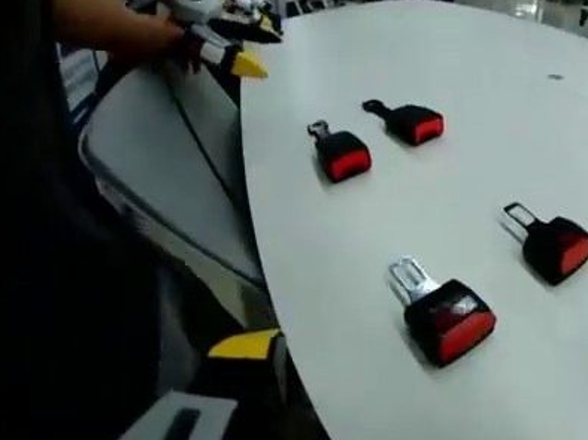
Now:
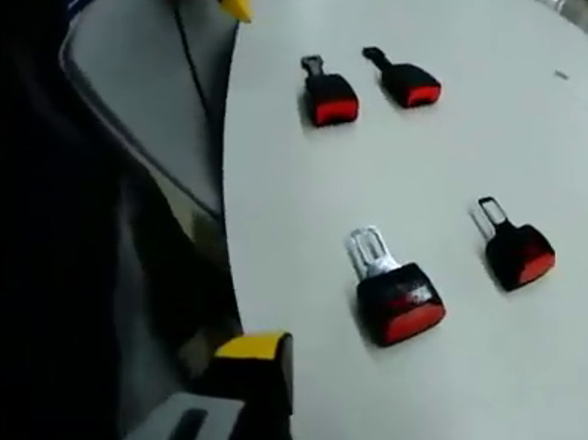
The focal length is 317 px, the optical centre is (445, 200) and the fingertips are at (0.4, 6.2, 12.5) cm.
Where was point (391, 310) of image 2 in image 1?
[441, 327]
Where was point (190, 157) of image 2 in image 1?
[224, 236]
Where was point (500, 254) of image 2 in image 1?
[537, 252]
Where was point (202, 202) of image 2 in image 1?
[243, 272]
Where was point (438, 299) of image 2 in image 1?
[484, 306]
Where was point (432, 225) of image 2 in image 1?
[464, 242]
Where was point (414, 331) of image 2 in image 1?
[469, 345]
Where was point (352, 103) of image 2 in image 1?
[364, 153]
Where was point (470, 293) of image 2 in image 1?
[516, 295]
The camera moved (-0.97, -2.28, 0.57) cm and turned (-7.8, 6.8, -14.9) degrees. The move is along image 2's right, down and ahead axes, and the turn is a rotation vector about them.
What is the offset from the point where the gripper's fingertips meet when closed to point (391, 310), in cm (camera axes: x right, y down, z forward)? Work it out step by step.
In image 1: (441, 327)
Lens distortion: small
Without the rotation = (441, 327) rotated by (7.8, -6.8, 14.9) degrees = (378, 271)
Disparity in y = 271 - 310 = -39 px
Pixels from centre = 271 - 200 = 71 px
Depth = (focal length × move down - pixels from centre × move ahead) / disparity = (317 × (-2.28) - 71 × 0.57) / (-39) = (-722.76 - 40.47) / (-39) = -763.23 / (-39) = 19.6 cm
Right of the camera ≈ -3.6 cm
Down from the camera ≈ 7.2 cm
From the fingertips = (right, down, depth) - fingertips = (-3.6, 7.2, 19.6) - (0.4, 6.2, 12.5) = (-4.0, 1.0, 7.1) cm
Between the fingers? no
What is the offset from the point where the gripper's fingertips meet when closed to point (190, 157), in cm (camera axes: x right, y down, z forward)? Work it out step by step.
In image 1: (224, 236)
Lens distortion: too large to triangulate
Depth by eye ≈ 20.4 cm
Right of the camera ≈ -21.9 cm
Down from the camera ≈ -3.7 cm
From the fingertips = (right, down, depth) - fingertips = (-21.9, -3.7, 20.4) - (0.4, 6.2, 12.5) = (-22.3, -9.9, 7.9) cm
Between the fingers? no
